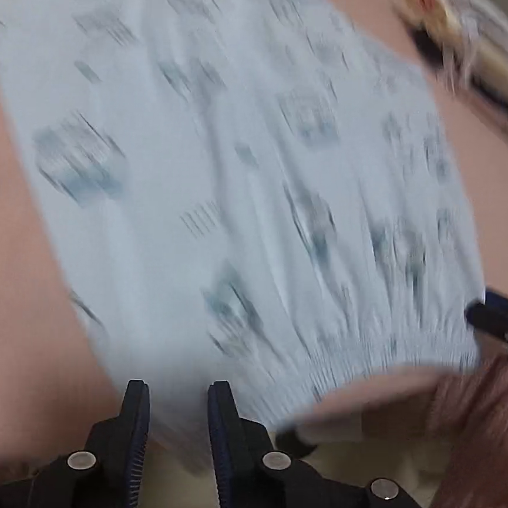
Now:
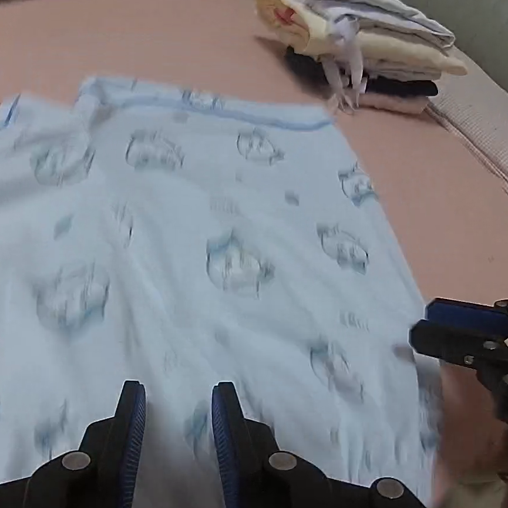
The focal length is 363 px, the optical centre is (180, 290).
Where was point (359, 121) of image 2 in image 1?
[454, 105]
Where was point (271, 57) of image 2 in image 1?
[401, 26]
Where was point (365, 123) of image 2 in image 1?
[457, 109]
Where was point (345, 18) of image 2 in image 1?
[473, 25]
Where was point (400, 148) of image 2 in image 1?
[478, 137]
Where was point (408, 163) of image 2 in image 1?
[481, 149]
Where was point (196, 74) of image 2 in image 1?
[347, 8]
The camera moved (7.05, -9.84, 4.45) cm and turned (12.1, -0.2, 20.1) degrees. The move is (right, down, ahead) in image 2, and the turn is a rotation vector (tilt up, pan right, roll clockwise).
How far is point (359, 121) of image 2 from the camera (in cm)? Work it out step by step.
Match in image 1: (454, 105)
Lens distortion: too large to triangulate
Depth by eye ≈ 34.3 cm
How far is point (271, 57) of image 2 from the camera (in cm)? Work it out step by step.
Match in image 1: (401, 26)
Lens distortion: too large to triangulate
Depth by eye ≈ 39.1 cm
